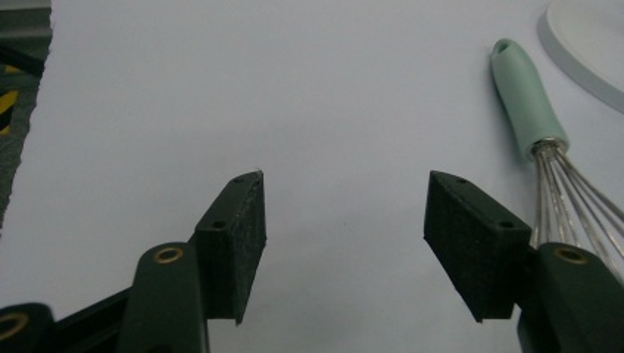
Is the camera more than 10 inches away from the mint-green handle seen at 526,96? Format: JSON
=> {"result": false}
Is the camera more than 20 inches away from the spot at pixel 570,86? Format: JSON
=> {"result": false}
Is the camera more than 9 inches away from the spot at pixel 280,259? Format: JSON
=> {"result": false}
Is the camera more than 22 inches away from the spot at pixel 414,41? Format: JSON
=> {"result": false}
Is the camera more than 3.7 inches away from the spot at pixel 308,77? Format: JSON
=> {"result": true}
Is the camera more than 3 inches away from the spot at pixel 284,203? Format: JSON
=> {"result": true}
